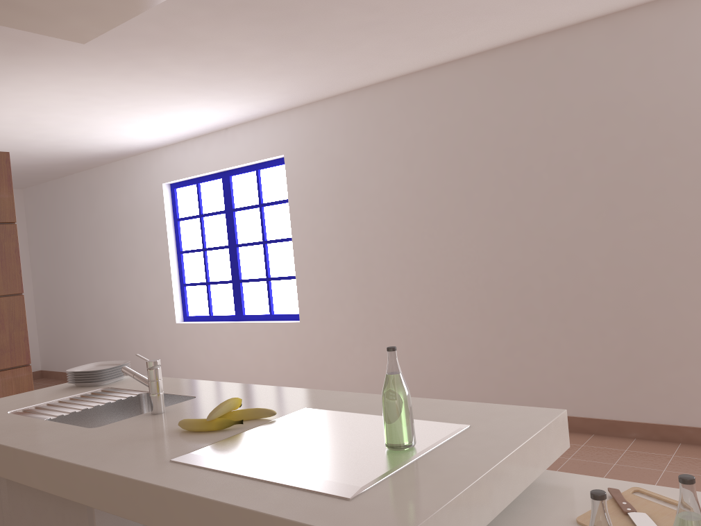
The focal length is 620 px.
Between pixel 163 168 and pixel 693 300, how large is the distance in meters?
4.88

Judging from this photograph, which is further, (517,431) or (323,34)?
(323,34)

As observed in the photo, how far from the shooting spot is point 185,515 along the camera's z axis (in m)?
1.27

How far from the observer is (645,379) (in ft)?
11.8

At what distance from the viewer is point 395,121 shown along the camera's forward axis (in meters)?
4.53

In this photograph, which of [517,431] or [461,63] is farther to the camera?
[461,63]

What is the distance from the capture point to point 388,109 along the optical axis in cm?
456

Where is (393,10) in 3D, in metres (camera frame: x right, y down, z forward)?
(0.23, -1.32, 3.22)

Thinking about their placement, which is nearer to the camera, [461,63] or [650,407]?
[650,407]

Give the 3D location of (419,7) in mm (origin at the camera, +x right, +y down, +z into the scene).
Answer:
(361, -1333, 3216)

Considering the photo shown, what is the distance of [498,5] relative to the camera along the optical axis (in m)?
3.29

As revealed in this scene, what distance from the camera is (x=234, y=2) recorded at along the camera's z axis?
293 centimetres

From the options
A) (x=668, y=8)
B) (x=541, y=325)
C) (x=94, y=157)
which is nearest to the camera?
(x=668, y=8)

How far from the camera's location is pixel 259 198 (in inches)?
220

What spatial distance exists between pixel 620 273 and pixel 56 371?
6959 mm

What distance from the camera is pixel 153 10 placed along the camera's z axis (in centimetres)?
294

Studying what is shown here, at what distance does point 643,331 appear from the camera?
3594mm

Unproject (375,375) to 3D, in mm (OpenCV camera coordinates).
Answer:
(198, 874, 4800)

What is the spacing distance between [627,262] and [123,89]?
340 cm

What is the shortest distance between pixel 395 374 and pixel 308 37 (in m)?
2.63

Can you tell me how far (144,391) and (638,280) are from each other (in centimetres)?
279

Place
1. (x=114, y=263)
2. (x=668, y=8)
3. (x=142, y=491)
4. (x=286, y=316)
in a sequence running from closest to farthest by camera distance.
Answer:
1. (x=142, y=491)
2. (x=668, y=8)
3. (x=286, y=316)
4. (x=114, y=263)

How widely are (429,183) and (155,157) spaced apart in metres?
3.25
